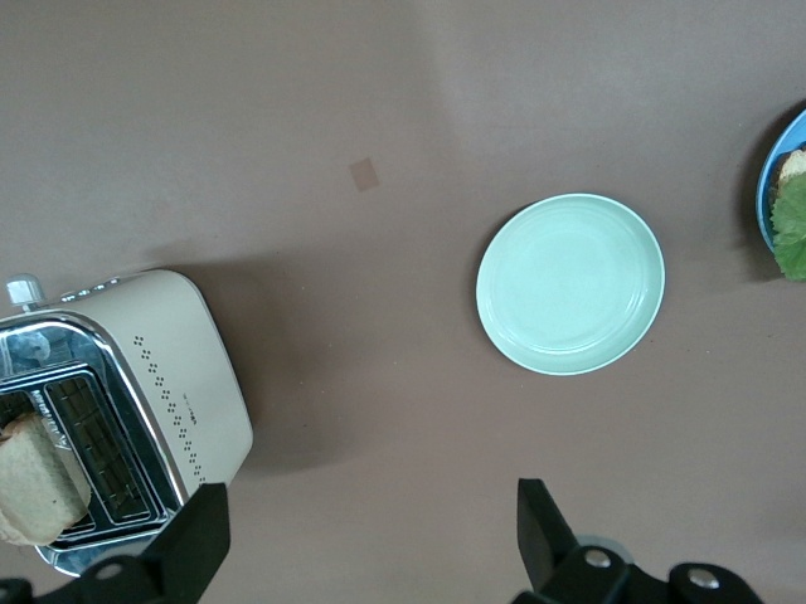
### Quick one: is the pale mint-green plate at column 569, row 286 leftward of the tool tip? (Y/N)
N

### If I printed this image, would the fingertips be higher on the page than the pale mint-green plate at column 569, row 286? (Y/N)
N

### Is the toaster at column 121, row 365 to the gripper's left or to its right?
left

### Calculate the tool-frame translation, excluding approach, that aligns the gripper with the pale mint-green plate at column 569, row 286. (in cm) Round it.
right: 19, then up: 5

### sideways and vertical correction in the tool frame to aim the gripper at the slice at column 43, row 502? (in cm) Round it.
left: 29, then down: 12

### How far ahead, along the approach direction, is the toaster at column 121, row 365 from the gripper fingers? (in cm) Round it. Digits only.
22

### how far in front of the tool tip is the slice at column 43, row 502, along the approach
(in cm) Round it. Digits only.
23

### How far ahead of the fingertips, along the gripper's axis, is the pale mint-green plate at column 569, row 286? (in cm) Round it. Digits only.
37

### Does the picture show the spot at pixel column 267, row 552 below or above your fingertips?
below

